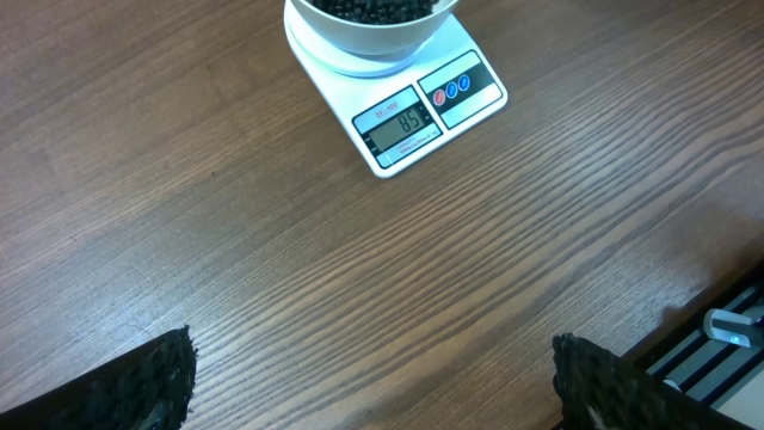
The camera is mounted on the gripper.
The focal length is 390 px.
Question: State whether the white bowl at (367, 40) appears left or right of the gripper.
Answer: Left.

Question: Left of the end effector or right of it, where's the scale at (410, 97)?
Answer: Right.

Question: How far forward until the jaws are level with the scale?
Answer: 0.295 m.

Question: Gripper frame: the scale's up/down offset from the tool axis?
Answer: Up 0.014 m.

